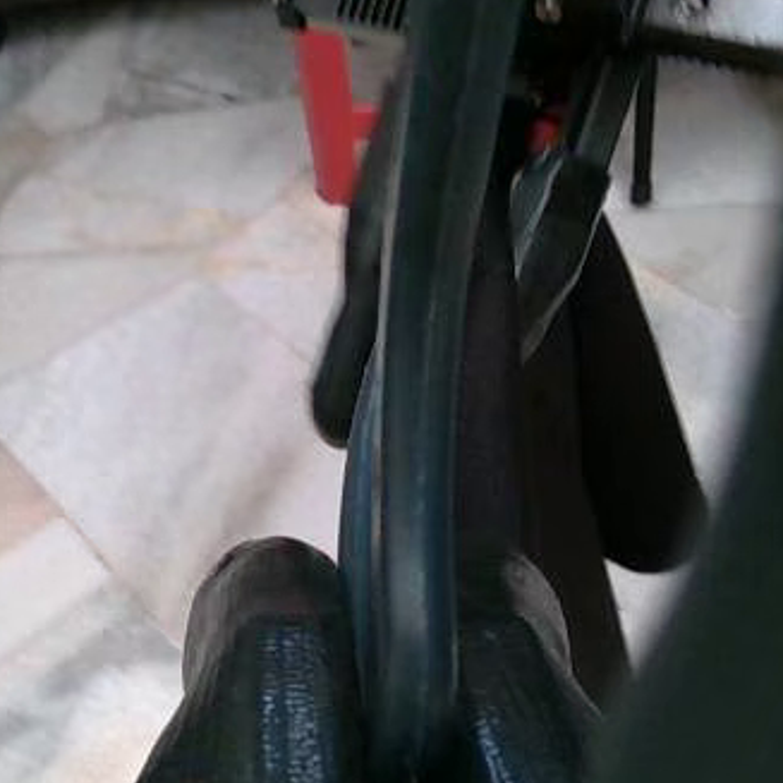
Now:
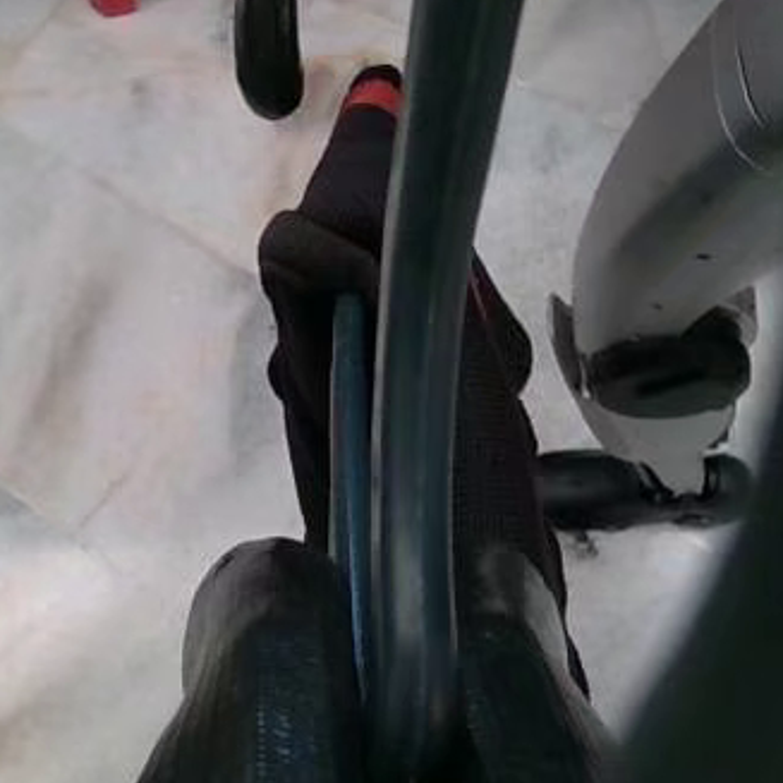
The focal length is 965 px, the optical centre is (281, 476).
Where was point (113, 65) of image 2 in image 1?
[328, 249]
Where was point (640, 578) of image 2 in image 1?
out of view
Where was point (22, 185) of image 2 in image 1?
[227, 348]
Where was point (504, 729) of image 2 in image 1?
on the gripper
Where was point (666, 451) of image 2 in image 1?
out of view
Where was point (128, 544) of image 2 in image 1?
hidden
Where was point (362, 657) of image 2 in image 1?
on the gripper
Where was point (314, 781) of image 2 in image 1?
on the gripper
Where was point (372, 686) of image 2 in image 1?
on the gripper
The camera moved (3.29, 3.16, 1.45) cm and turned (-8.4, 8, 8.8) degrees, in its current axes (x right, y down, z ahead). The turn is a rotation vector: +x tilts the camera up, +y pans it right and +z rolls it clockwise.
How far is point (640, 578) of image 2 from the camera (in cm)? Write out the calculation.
Same point in image 1: out of view, so can't triangulate
Depth by eye ≈ 76.6 cm
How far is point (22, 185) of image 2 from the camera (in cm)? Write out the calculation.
Same point in image 1: (227, 348)
Lens distortion: small
With the camera's turn undone = (227, 348) rotated by (8.4, -8, -8.8) degrees = (55, 218)
Parallax in x = 55 - 22 = 33 px
Pixels from centre = 55 - 281 = -226 px
Depth = (focal length * move right - pixels from centre * move ahead) / parallax = (965 * 3.29 - (-226) * 1.45) / 33 = (3174.85 - (-327.7)) / 33 = 3502.55 / 33 = 106.1 cm
